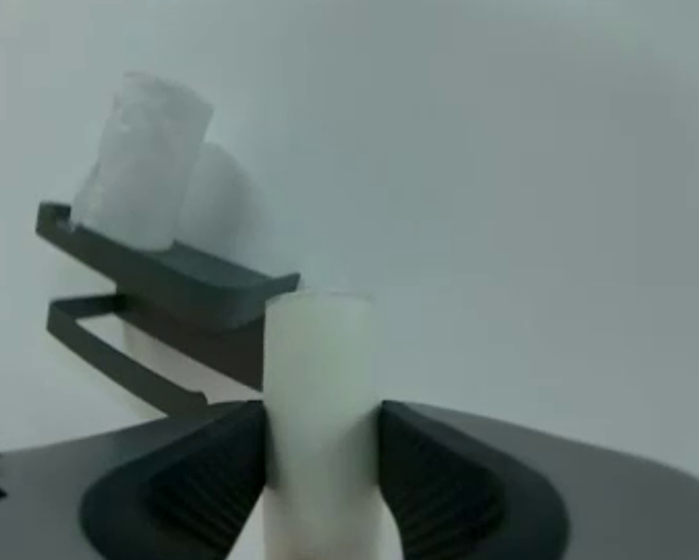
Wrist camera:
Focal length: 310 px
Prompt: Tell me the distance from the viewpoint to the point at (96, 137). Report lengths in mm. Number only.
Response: 231

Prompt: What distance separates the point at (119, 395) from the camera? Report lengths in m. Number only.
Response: 0.25

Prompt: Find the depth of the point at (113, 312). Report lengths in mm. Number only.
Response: 226

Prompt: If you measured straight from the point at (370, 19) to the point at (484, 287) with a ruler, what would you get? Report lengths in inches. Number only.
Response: 8

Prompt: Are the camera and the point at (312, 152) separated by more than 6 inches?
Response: yes

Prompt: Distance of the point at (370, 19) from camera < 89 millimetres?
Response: no

